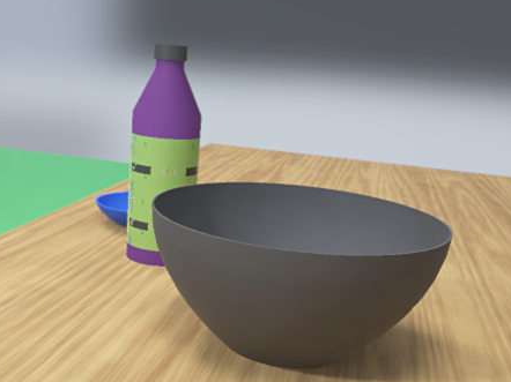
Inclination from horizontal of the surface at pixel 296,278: 77°
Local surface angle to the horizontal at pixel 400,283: 75°
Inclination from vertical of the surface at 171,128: 0°
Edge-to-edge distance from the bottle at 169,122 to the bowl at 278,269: 76 millimetres
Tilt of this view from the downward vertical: 79°
